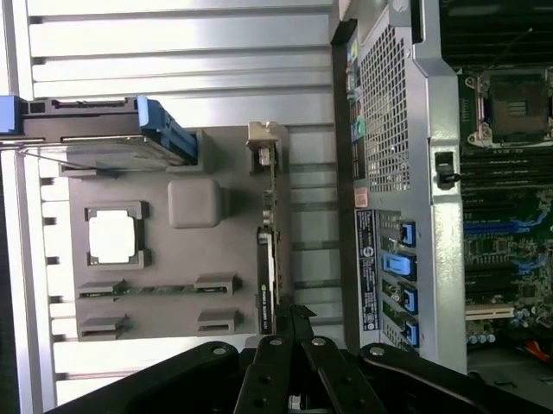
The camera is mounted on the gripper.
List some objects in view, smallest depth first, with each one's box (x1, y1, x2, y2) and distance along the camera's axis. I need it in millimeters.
silver computer case: [342, 0, 467, 372]; 199 mm
gray rounded square block: [168, 178, 223, 229]; 200 mm
green motherboard: [459, 70, 553, 345]; 330 mm
gray component tray: [69, 127, 269, 339]; 342 mm

